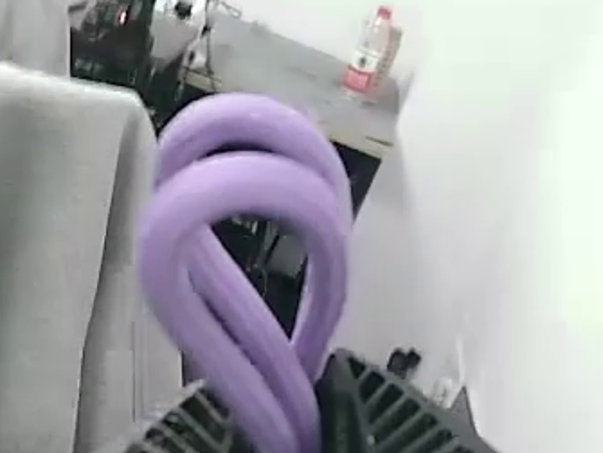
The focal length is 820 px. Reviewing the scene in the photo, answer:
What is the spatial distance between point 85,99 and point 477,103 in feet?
4.538

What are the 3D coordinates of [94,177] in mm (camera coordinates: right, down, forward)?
(-153, -37, 616)

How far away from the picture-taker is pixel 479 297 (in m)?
1.624

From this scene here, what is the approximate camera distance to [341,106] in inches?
74.10

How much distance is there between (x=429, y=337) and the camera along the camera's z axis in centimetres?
190.0

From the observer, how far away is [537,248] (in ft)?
4.632

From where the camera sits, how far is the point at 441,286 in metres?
1.918

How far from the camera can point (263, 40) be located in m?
2.161

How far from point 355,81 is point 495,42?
0.360m

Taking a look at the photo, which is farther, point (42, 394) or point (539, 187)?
point (539, 187)

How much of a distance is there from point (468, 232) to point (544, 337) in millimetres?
574

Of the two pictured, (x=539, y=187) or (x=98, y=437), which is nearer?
(x=98, y=437)

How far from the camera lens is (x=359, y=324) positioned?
204.8 centimetres

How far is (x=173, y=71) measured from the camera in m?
1.587

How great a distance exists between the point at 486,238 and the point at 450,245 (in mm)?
222

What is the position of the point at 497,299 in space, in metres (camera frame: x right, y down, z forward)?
(0.371, 0.138, 1.518)

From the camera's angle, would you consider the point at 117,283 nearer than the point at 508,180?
Yes

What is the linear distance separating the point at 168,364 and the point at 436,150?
1.280m

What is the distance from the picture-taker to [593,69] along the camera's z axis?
1.389 metres

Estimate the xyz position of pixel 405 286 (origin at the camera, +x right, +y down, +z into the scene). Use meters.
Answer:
(0.258, 0.149, 1.995)

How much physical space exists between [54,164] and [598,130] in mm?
973
